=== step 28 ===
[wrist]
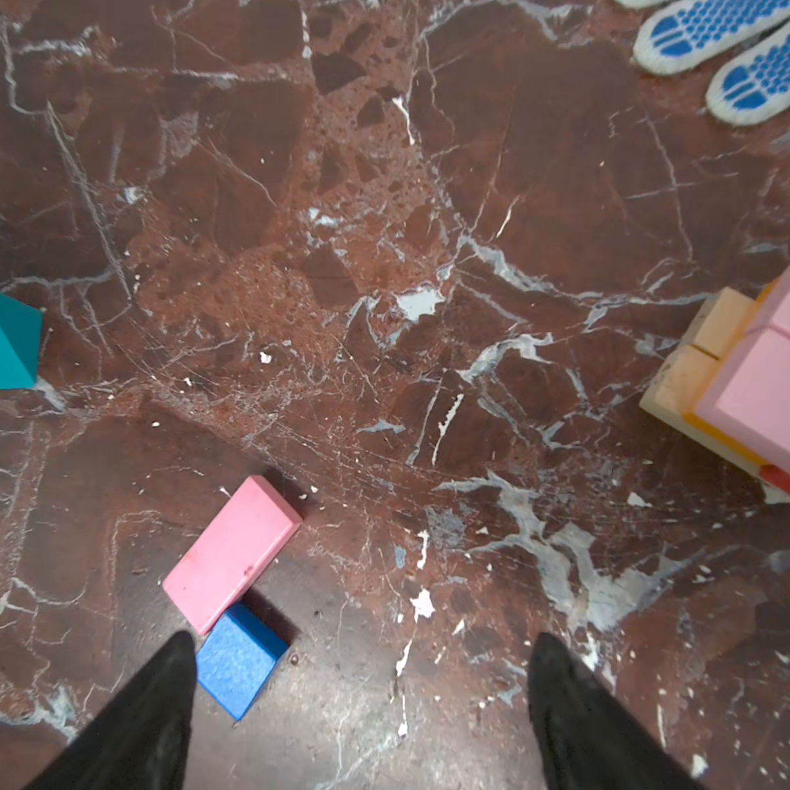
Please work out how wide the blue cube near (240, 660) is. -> 3.0 cm
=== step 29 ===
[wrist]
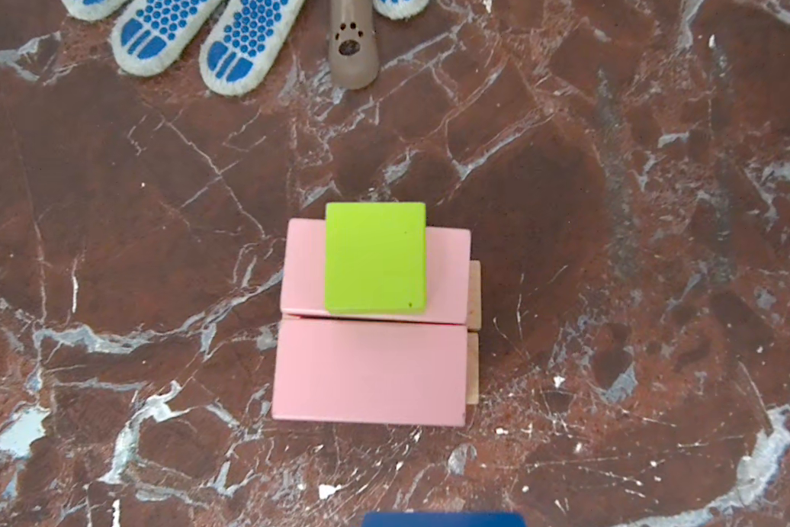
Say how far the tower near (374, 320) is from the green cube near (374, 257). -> 2.3 cm
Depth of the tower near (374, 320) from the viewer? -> 16.6 cm
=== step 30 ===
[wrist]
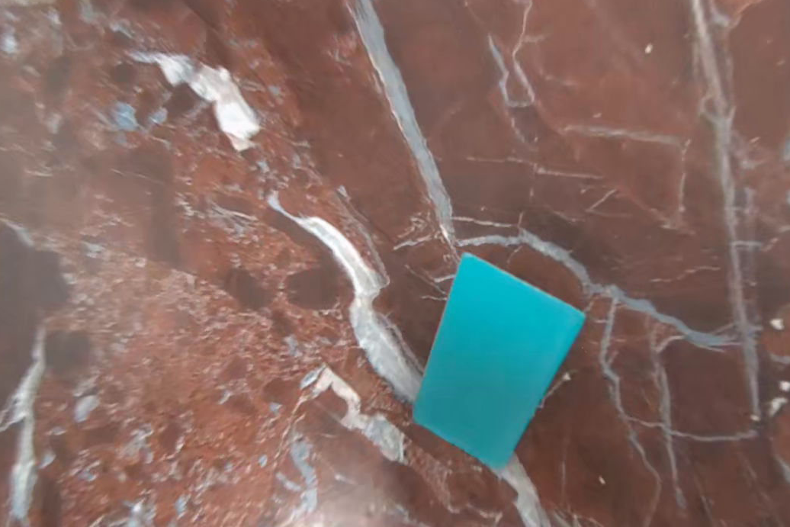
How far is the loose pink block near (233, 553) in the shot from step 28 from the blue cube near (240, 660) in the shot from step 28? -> 4.0 cm
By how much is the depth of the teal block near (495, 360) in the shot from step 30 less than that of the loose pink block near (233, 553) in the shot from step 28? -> 6.9 cm
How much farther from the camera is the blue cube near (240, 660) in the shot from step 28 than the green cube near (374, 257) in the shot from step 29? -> 3.1 cm
